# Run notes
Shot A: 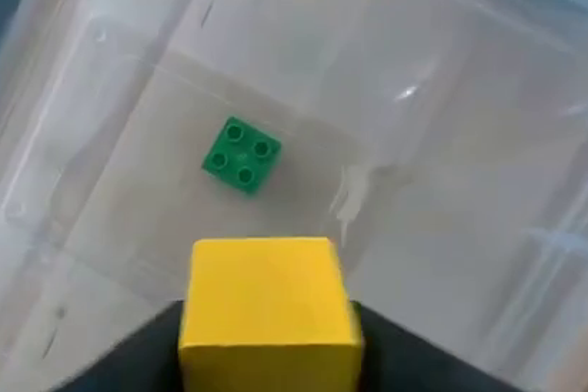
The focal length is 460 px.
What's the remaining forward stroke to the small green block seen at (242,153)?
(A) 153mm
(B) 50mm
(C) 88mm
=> (A) 153mm
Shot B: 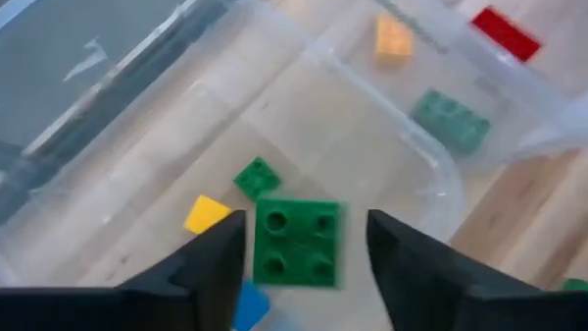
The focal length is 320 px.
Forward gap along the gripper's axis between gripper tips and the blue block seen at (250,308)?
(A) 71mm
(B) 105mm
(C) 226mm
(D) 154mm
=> (B) 105mm
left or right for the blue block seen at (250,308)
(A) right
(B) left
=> (B) left
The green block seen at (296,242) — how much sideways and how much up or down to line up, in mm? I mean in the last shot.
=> left by 5mm / down by 6mm
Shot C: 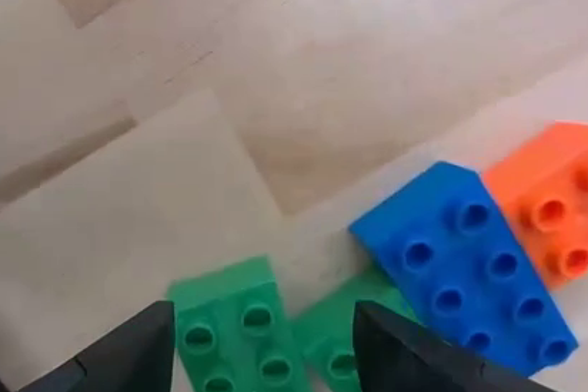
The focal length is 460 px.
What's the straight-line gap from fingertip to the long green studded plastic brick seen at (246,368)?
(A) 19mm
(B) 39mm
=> (A) 19mm
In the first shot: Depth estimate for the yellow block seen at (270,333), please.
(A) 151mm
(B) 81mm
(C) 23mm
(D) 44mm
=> (B) 81mm
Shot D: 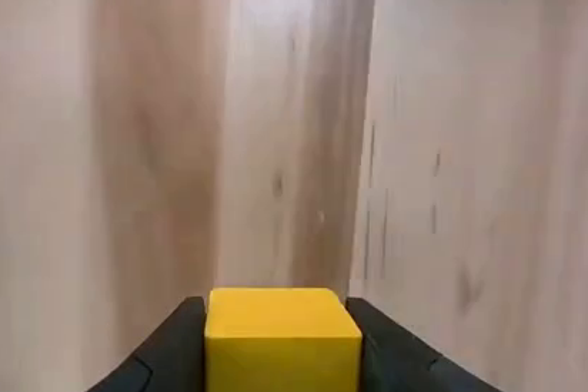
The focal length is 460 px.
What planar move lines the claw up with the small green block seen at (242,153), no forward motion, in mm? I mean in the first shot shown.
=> left by 3mm / up by 16mm
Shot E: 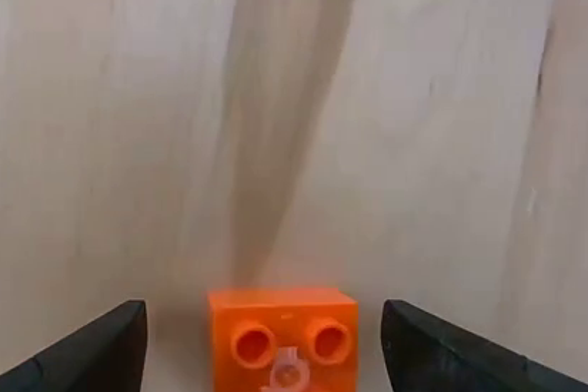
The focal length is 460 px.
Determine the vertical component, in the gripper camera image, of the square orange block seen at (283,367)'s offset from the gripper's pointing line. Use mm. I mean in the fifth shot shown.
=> down by 3mm
